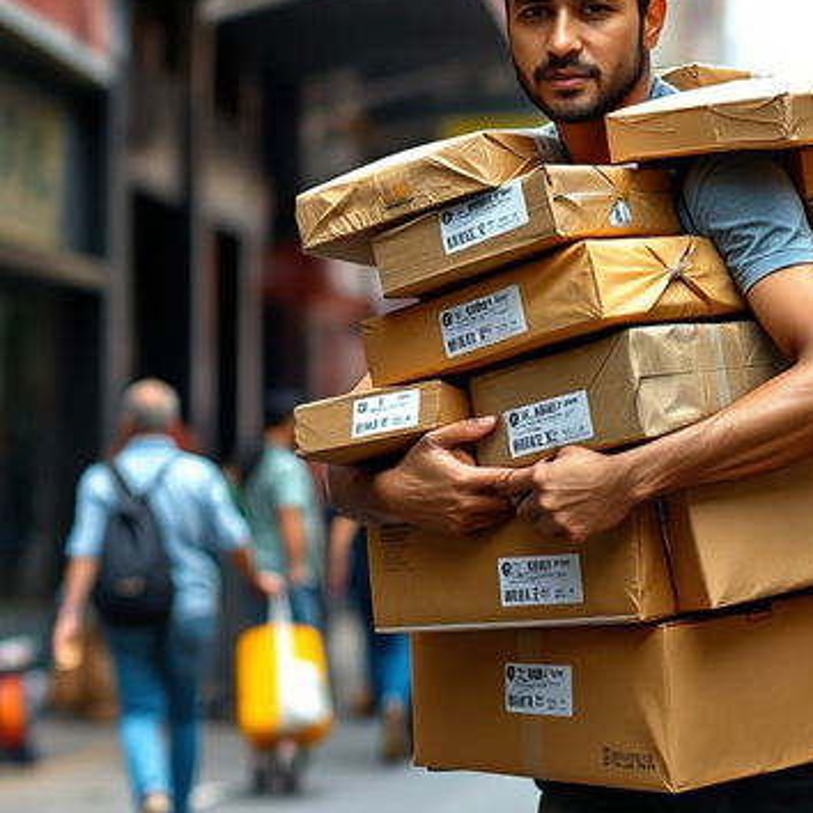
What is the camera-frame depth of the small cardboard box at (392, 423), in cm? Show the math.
Opposite edges: (293, 435), (469, 410)
Real size across the line of sight ≈ 24.3 cm
Size in the image = √((469 - 293)² + (435 - 410)²) = 178 px
Focal length ≈ 2730 px
Depth = focal length · real size / size in the image = 2730 · 24.3 / 178 = 372.7 cm
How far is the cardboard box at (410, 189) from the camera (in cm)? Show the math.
Opposite edges: (300, 244), (554, 139)
Real size across the line of sight ≈ 37.7 cm
Size in the image = √((554 - 300)² + (244 - 139)²) = 275 px
Depth = focal length · real size / size in the image = 2730 · 37.7 / 275 = 374.3 cm
